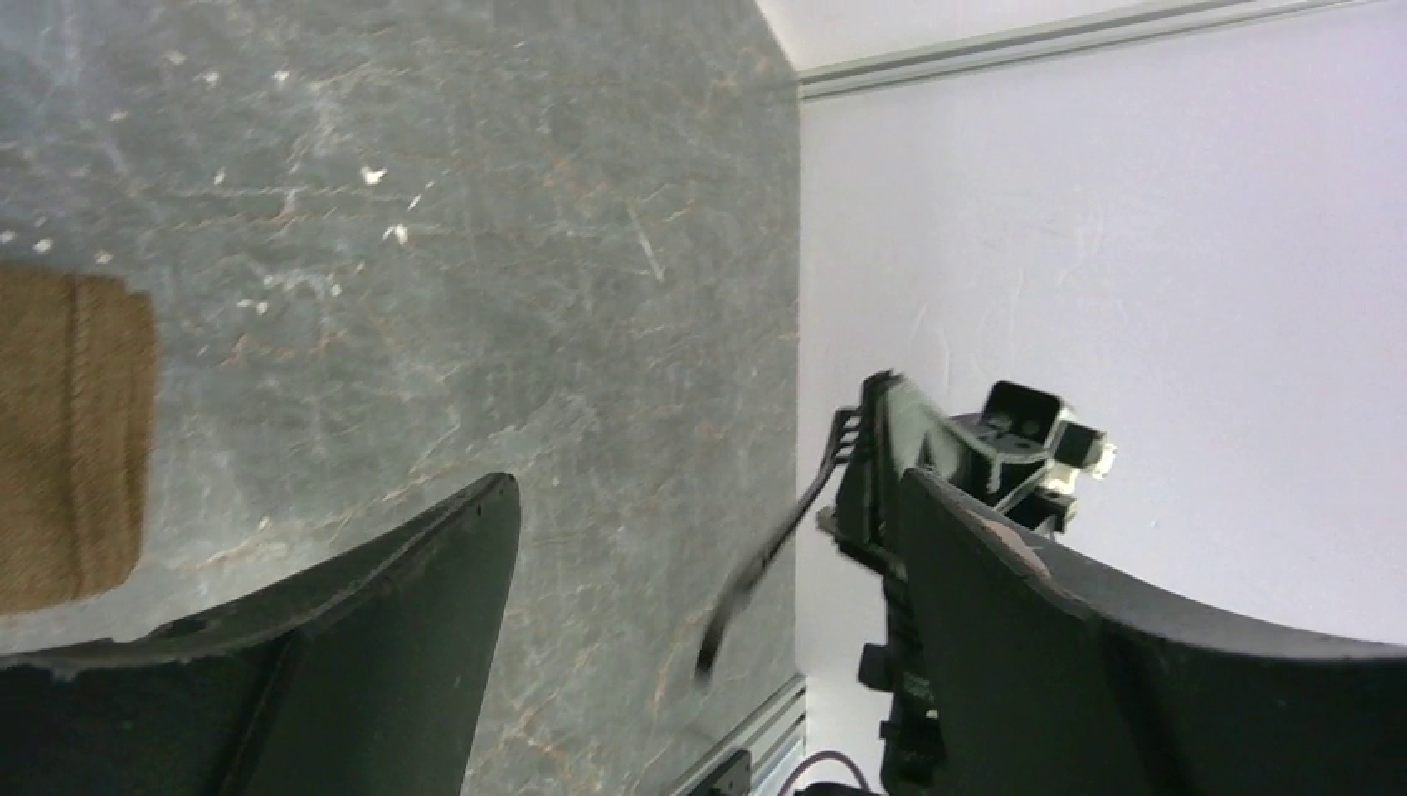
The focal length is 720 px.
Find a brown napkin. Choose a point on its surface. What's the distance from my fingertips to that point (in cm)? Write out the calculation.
Where the fingertips would meet: at (705, 490), depth ≈ 14.9 cm
Brown napkin: at (75, 324), depth ≈ 16.6 cm
Ahead = object depth − fingertip depth = 16.6 − 14.9 = 1.7 cm
Right of the fingertips ≈ -14.7 cm
Down from the fingertips ≈ -3.6 cm
Total distance = √(ahead² + right² + down²) = √(1.7² + (-14.7)² + (-3.6)²) = 15.2 cm
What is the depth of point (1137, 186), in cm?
74.6
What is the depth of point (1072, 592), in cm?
8.4
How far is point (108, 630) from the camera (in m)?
0.204
